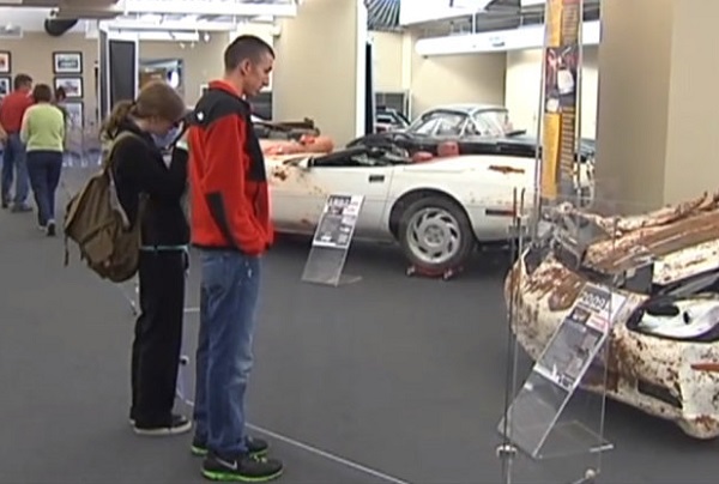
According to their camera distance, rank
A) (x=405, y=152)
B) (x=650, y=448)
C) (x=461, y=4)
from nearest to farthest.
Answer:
1. (x=650, y=448)
2. (x=405, y=152)
3. (x=461, y=4)

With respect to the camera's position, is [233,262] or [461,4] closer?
[233,262]

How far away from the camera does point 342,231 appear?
8078 millimetres

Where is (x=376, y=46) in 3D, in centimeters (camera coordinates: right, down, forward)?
(44, -494, 2552)

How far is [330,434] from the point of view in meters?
4.32

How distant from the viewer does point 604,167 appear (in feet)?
22.8

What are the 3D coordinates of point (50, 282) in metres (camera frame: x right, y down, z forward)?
(-2.42, 0.31, 7.92)

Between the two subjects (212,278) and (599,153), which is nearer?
(212,278)

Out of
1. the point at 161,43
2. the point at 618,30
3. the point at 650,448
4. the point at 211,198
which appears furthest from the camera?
the point at 161,43

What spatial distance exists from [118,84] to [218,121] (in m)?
13.2

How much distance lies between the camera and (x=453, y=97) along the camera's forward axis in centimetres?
2547

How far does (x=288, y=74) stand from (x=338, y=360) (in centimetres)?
993

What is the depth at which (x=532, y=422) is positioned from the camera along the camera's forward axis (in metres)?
4.16

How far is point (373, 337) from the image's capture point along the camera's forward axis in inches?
239

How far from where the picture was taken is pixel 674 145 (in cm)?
624

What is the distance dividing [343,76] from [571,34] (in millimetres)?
8403

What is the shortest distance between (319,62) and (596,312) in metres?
10.7

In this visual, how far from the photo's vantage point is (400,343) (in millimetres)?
5926

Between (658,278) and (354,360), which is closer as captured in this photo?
(658,278)

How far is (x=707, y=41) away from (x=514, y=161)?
2218 millimetres

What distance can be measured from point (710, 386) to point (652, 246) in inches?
33.0

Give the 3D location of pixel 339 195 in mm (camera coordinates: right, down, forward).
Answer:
(-162, -379, 8312)

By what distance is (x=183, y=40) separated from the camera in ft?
78.5
